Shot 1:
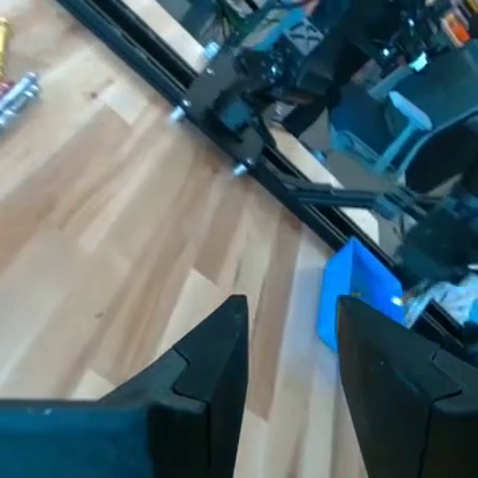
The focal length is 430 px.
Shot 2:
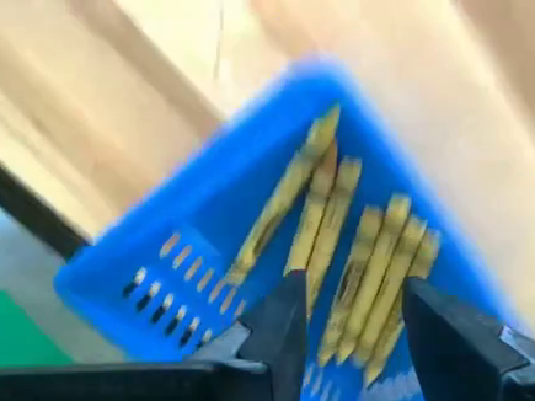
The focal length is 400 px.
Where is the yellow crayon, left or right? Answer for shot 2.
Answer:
right
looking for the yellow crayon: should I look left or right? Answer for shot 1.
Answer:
left
